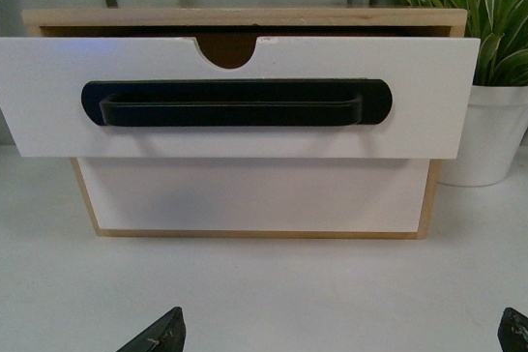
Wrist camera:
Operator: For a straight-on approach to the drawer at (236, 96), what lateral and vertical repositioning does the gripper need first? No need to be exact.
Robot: About 2 in left and 1 in up.
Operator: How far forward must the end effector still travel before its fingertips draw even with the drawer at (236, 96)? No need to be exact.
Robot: About 7 in.
